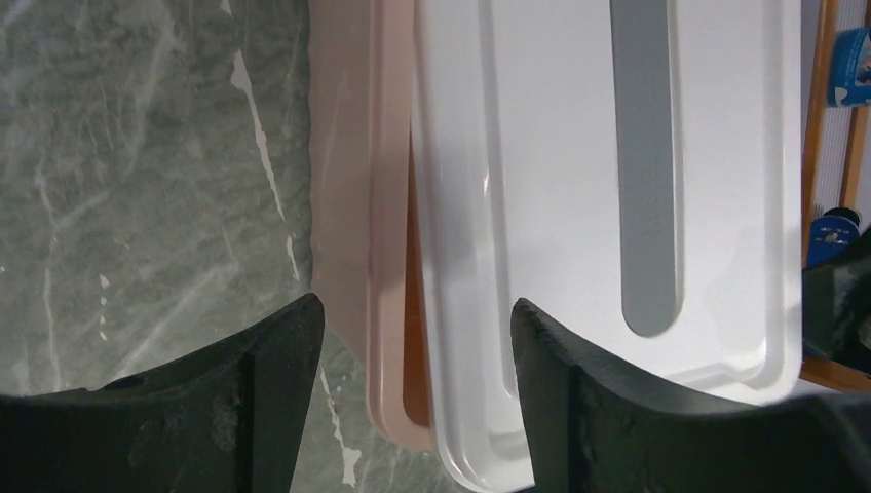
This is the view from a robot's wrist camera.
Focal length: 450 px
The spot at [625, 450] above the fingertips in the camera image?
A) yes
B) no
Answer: B) no
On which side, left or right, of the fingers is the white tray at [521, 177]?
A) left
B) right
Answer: B) right
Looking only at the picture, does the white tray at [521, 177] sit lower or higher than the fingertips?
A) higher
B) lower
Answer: A) higher
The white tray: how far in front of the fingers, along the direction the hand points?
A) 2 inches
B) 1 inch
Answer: A) 2 inches
